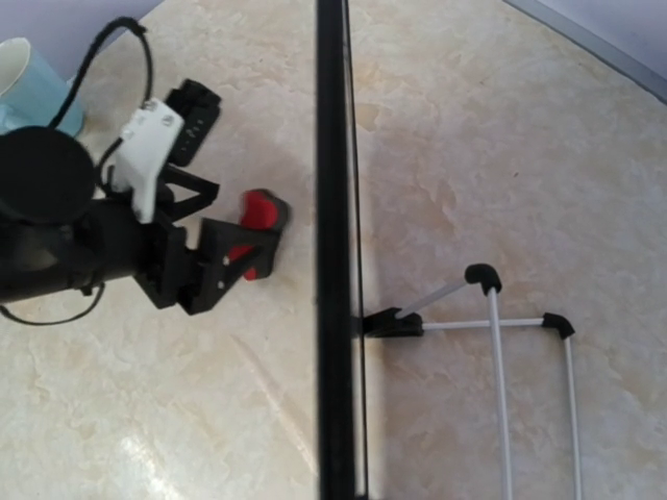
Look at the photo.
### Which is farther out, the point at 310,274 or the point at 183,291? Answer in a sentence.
That would be the point at 310,274.

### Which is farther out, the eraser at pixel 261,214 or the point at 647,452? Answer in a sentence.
That would be the eraser at pixel 261,214.

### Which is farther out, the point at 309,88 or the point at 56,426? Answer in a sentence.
That would be the point at 309,88.

